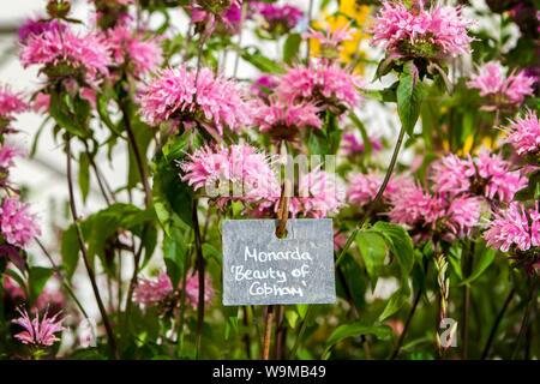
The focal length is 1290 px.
- distance camera to the thin twig seen at (85, 255): 87.9 cm.
- the green leaf seen at (403, 261) to the pink monarda flower seen at (196, 100) dist: 15.6 cm.
- the thin twig seen at (85, 255) ↔ the hanging garden tag seen at (279, 262) distance: 19.1 cm.
